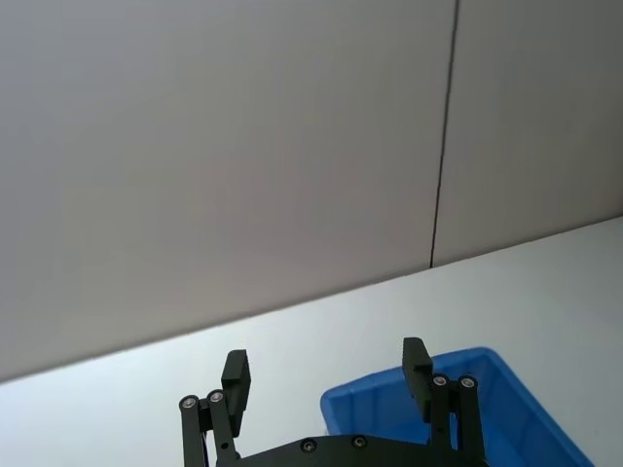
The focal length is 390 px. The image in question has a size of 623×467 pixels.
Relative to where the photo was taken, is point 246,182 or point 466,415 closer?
point 466,415

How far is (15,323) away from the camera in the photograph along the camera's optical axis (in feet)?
1.37

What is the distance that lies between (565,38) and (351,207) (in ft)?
1.16

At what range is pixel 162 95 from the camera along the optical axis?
373 millimetres

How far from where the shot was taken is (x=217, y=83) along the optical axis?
386 mm

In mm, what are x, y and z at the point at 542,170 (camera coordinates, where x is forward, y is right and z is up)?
(591, 356, 89)

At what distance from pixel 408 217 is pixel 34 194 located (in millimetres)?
444

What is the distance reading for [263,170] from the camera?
1.451ft

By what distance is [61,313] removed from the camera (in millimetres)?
432

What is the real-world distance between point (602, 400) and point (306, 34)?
19.01 inches

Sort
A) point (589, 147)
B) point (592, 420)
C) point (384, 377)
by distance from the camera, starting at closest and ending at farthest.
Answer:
point (384, 377), point (592, 420), point (589, 147)

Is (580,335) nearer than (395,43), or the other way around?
(395,43)

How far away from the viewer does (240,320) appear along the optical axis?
50.8cm

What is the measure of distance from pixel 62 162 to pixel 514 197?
0.60 m

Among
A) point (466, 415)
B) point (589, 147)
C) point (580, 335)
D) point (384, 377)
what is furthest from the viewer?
point (589, 147)

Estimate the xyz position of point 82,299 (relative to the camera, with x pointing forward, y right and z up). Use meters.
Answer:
(0.432, -0.262, -0.081)

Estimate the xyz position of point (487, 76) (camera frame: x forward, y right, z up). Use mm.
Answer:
(485, 222, 193)

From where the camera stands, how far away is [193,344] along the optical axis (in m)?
0.47

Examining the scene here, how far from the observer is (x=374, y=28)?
0.41m

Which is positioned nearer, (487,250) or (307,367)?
(307,367)

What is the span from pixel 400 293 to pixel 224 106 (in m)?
0.34

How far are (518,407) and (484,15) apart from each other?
1.389ft

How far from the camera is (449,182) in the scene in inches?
21.38
